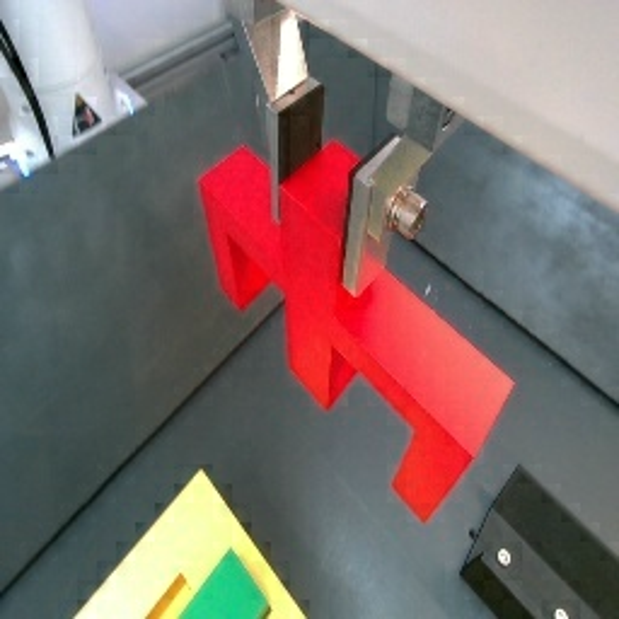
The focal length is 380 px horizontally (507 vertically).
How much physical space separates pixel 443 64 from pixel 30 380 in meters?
0.363

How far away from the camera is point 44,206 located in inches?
12.51

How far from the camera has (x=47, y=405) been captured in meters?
0.322

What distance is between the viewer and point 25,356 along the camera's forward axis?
0.313 meters

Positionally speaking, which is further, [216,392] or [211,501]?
[216,392]

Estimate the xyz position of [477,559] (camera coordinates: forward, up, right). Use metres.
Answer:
(0.299, -0.148, 0.140)

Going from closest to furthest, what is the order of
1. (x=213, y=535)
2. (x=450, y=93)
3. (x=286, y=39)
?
(x=450, y=93) < (x=286, y=39) < (x=213, y=535)

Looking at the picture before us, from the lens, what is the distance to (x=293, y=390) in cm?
40.9

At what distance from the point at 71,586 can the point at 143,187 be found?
0.888ft

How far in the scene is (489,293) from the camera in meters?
0.468

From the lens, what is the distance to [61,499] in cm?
32.9

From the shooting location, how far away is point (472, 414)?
13.8cm

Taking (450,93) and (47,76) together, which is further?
(47,76)

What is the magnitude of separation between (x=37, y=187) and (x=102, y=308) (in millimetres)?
91

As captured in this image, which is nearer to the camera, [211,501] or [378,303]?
[378,303]

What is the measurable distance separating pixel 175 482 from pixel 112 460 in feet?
0.196

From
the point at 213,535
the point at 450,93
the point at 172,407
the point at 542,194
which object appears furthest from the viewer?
the point at 542,194

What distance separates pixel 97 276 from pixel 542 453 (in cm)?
45.4

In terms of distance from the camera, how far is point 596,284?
16.09 inches

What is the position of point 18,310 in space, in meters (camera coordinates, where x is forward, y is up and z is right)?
(0.309, 0.001, -0.234)

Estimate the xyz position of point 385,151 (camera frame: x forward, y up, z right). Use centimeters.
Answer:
(11.8, 3.8, 2.6)

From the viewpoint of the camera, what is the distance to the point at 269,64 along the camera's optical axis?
12.3 centimetres

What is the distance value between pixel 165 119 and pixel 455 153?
0.343 meters
